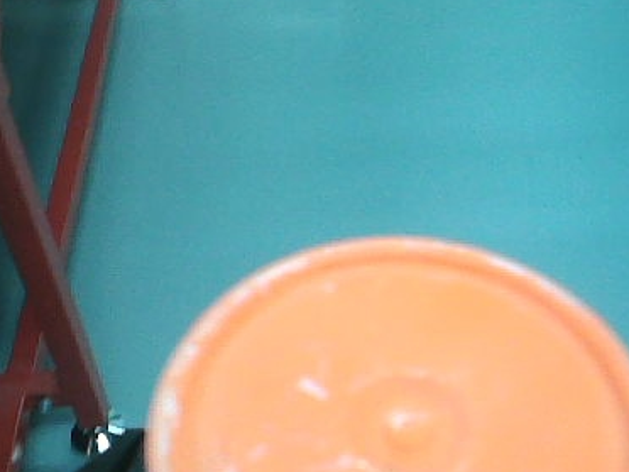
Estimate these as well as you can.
sensor-to-spot at [460, 344] distance ... 9.3 cm.
camera depth of the spot at [481, 88] ... 190.4 cm.
the spot at [384, 303] to the spot at [584, 408] straight line ... 2.5 cm.
camera proximity the spot at [384, 303] vs the spot at [166, 26] ... The spot at [384, 303].
viewer distance to the spot at [584, 408] ... 8.8 cm.
the spot at [190, 459] depth estimate ... 8.6 cm.
the spot at [607, 85] depth estimate ... 190.3 cm.
